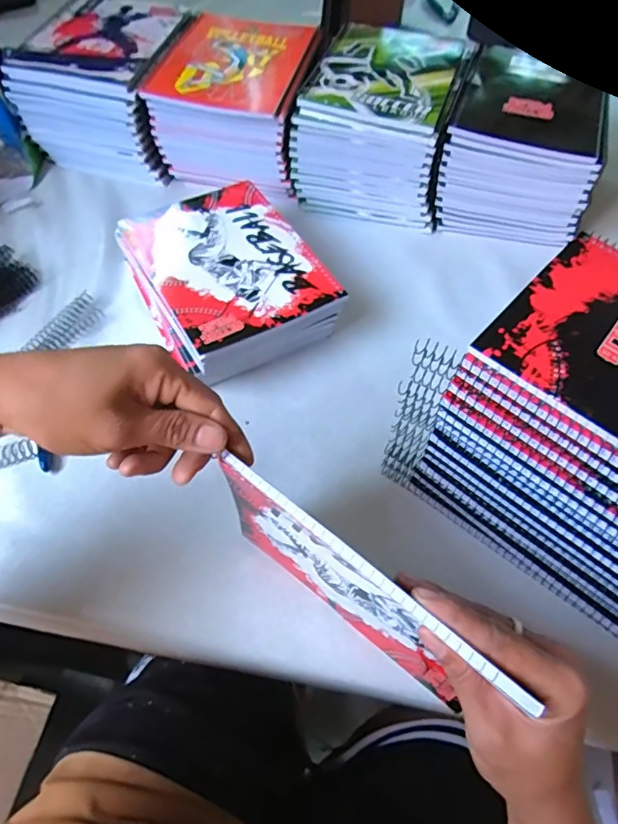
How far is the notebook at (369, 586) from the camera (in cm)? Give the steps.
Edges: (217, 460), (536, 719)
Physical span ≈ 25.4 cm
Apparent span = √((536 − 217)² + (719 − 460)²) = 411 px
Focal length ≈ 510 px
Distance = focal length × physical span ÷ apparent span = 510 × 25.4 ÷ 411 = 31.5 cm
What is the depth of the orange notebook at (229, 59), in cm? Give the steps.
Edges: (140, 93), (318, 29)
Physical span ≈ 21.6 cm
Apparent span = √((318 − 140)² + (93 − 29)²) = 189 px
Distance = focal length × physical span ÷ apparent span = 510 × 21.6 ÷ 189 = 58.3 cm
